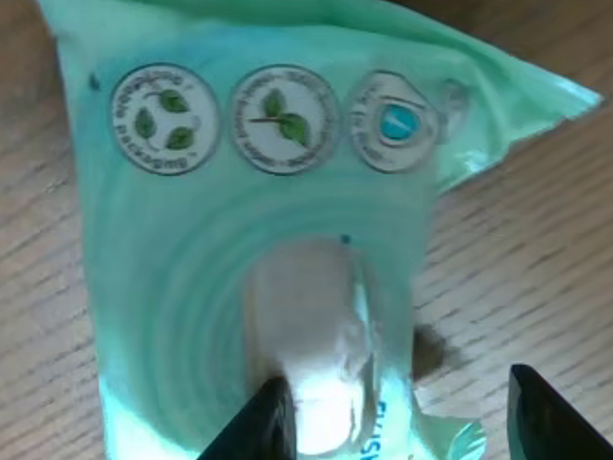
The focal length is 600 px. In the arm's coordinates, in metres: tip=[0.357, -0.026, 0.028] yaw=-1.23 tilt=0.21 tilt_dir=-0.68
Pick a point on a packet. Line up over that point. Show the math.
Packet: at (288, 110)
Where the gripper would land: (356, 316)
Error right in the image ≈ -0.014 m
Error up in the image ≈ 0.048 m
Image right, in the arm's axes = (cos(yaw), sin(yaw)) = (cos(-1.23), sin(-1.23)) = (0.334, -0.942)
Image up, in the arm's axes = (-sin(yaw), cos(yaw)) = (0.942, 0.334)
Move = error right · image right + error up · image up = -0.014 · (0.334, -0.942) + 0.048 · (0.942, 0.334) = (0.041, 0.029) m
Target = tip + move = (0.357, -0.026) + (0.041, 0.029) = (0.398, 0.003) m
Length of the move = √(0.041² + 0.029²) = 0.050 m
Lined up before moving (within 0.02 m)? 0.050 ≥ 0.02, so no
